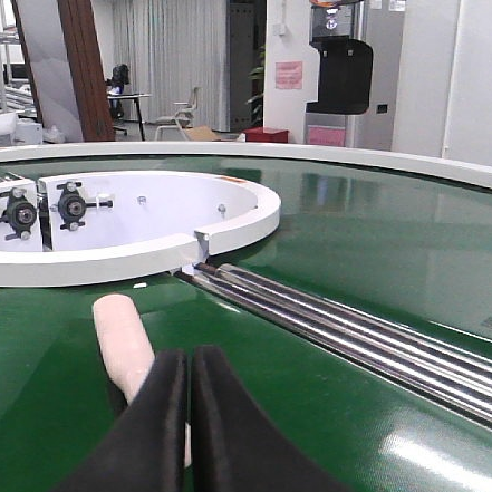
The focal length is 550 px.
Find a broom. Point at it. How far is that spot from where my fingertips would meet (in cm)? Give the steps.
Where the fingertips would meet: pixel (186, 387), depth ~ 12.0 cm
Broom: pixel (121, 328), depth ~ 45.1 cm
Ahead = object depth - fingertip depth = 45.1 - 12.0 = 33.1 cm
Right of the fingertips ~ -5.3 cm
Down from the fingertips ~ 3.5 cm
Total distance = sqrt(ahead**2 + right**2 + down**2) = sqrt(33.1**2 + (-5.3)**2 + 3.5**2) = 33.7 cm
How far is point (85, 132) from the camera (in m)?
2.136
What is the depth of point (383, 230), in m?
0.902
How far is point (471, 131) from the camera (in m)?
3.279
